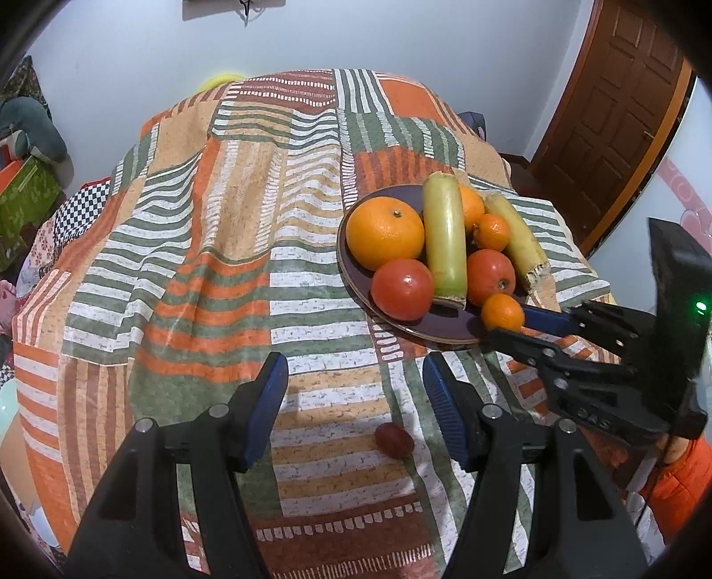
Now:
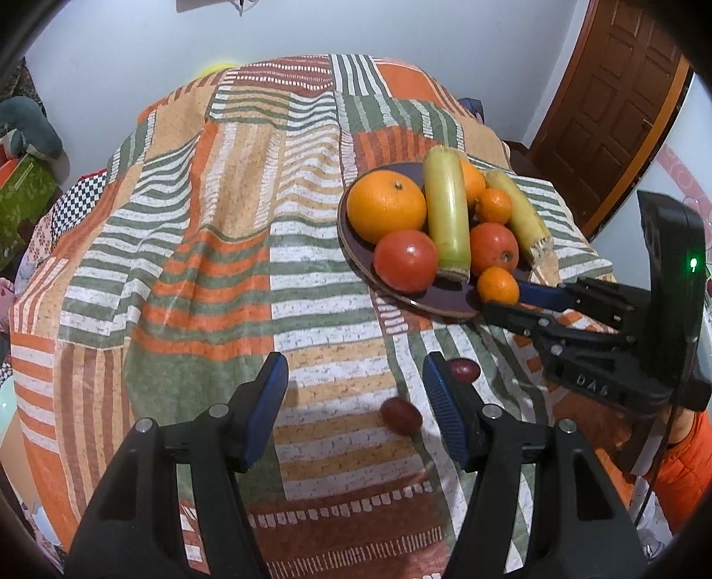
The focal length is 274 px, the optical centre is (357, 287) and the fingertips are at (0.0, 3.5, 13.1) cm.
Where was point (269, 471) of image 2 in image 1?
[266, 489]
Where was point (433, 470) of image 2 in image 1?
[423, 491]
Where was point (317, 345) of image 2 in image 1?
[315, 371]
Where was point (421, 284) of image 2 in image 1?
[417, 312]
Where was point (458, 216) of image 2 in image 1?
[455, 243]
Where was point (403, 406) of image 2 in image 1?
[396, 431]
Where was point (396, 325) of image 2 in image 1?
[392, 352]
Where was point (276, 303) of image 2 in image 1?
[275, 328]
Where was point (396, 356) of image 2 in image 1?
[391, 383]
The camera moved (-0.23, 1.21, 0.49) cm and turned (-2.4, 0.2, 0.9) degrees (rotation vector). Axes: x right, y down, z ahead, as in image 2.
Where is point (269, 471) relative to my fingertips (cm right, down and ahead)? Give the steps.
In image 1: (266, 489)
Lens distortion: too large to triangulate
Depth ≈ 13.1 cm
Right of the camera ≈ -5.3 cm
Down from the camera ≈ 11.1 cm
Offset = (right, down, depth) - fingertips = (-5.3, 11.1, 13.1) - (0.0, 3.5, 13.1) = (-5.3, 7.6, 0.0) cm
Would closing now pinch that exact spot? no
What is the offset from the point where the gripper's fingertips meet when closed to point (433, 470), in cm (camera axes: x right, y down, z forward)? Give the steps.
In image 1: (423, 491)
Lens distortion: too large to triangulate
Depth ≈ 13.3 cm
Right of the camera ≈ 4.6 cm
Down from the camera ≈ 11.0 cm
Offset = (right, down, depth) - fingertips = (4.6, 11.0, 13.3) - (0.0, 3.5, 13.1) = (4.6, 7.5, 0.2) cm
Would closing now pinch that exact spot? no
